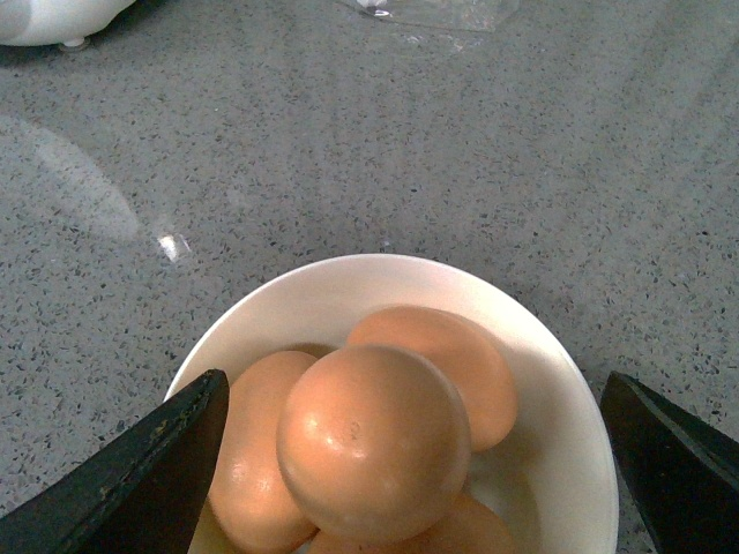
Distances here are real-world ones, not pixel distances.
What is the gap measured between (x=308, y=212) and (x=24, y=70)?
8.28 inches

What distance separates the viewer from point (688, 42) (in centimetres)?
29.7

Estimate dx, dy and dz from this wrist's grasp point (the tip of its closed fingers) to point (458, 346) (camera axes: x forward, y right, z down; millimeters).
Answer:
(34, 18, -4)

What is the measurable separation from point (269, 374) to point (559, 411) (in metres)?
0.082

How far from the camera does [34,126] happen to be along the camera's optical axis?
9.80 inches

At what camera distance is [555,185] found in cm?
22.9

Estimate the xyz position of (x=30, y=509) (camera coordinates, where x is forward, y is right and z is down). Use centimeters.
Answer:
(6.1, -4.5, 3.0)

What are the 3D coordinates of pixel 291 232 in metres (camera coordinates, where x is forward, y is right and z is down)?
(0.211, -0.036, -0.023)

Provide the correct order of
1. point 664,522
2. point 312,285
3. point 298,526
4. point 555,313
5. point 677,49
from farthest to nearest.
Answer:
1. point 677,49
2. point 555,313
3. point 312,285
4. point 298,526
5. point 664,522

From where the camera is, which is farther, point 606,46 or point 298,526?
point 606,46

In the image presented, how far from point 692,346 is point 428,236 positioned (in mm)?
116

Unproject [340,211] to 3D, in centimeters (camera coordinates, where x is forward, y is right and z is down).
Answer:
(21.8, -1.4, -3.4)

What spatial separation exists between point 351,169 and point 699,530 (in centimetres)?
19.7

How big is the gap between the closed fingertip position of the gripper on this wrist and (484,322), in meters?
0.048

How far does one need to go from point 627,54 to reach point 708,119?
2.70 inches

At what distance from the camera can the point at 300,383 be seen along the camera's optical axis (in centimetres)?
9.2

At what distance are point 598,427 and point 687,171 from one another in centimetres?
18.4

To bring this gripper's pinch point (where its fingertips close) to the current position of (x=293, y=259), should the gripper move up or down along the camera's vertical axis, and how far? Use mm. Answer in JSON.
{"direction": "up", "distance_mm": 33}

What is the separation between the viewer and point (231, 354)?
134 millimetres

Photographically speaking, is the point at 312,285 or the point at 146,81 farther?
the point at 146,81

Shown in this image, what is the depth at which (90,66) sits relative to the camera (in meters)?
0.278

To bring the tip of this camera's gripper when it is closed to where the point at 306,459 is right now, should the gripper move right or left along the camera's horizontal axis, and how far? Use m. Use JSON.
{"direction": "left", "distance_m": 0.020}

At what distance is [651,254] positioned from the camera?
0.675ft

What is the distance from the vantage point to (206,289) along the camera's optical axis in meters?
0.195

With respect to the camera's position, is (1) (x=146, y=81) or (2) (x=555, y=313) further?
(1) (x=146, y=81)

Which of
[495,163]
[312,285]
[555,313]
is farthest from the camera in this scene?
[495,163]

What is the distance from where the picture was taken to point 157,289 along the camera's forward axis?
7.66 inches
